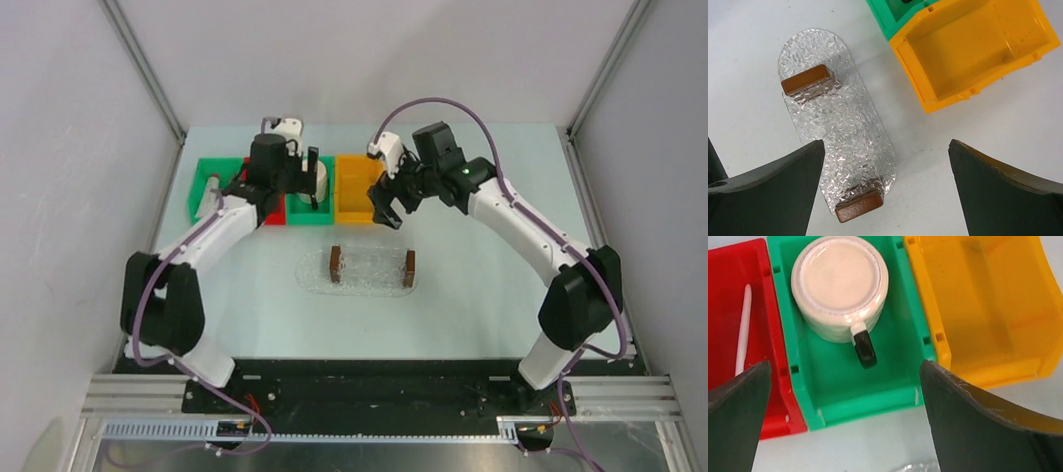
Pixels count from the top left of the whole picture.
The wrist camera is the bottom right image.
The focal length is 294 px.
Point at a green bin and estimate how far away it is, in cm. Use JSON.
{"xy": [831, 383], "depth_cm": 31.6}
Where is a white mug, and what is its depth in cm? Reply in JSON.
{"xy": [840, 283], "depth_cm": 25.1}
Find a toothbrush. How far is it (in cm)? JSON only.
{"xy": [743, 331], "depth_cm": 30.3}
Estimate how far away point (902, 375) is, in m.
0.315
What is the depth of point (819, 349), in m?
0.324
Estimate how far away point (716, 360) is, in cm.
32.4
